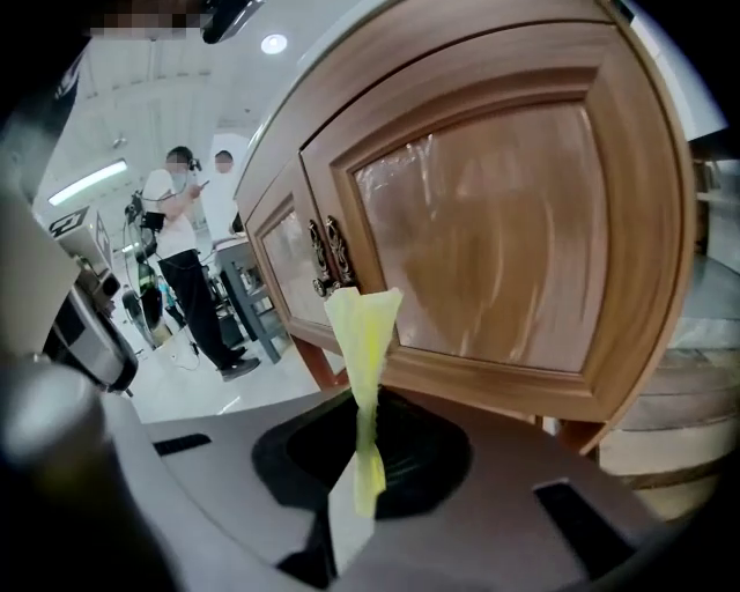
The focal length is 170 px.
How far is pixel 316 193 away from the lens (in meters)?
0.155

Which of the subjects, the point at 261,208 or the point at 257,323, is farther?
the point at 257,323

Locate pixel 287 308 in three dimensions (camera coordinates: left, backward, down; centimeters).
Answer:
(17.9, -36.2, 2.0)

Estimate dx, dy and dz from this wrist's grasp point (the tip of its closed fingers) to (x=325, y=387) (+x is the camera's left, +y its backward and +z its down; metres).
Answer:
(0.128, -0.393, 0.223)

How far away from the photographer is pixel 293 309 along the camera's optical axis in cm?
34.6

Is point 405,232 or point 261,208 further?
point 261,208

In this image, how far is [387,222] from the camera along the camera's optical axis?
13.3 centimetres

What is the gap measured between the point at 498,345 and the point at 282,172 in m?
0.285

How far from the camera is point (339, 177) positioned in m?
0.133

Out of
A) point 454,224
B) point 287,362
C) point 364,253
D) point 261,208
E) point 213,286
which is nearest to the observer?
point 454,224

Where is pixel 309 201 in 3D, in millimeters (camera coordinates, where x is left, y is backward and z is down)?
(63, -165, -103)

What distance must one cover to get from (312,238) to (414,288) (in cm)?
12.2

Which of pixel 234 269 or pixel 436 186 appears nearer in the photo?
pixel 436 186

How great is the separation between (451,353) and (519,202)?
0.424 ft

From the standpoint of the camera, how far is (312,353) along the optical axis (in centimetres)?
46.5

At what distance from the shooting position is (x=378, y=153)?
0.106 meters

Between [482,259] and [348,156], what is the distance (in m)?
0.129

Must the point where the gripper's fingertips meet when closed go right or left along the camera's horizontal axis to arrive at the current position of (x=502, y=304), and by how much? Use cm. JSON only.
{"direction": "right", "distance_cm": 9.9}

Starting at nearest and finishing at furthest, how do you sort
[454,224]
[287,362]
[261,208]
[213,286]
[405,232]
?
[454,224] → [405,232] → [261,208] → [287,362] → [213,286]

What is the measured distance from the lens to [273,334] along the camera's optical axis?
99.8 centimetres

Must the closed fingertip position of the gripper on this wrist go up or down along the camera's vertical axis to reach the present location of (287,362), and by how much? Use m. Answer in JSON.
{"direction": "down", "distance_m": 0.335}

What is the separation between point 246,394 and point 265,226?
3.211 feet

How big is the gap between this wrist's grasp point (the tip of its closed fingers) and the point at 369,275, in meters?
0.094

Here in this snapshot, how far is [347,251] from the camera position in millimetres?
163

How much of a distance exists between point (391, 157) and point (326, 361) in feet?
1.676

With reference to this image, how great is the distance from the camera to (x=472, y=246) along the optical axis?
0.102 meters

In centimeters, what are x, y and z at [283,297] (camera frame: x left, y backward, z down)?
(18.2, -35.3, -0.3)
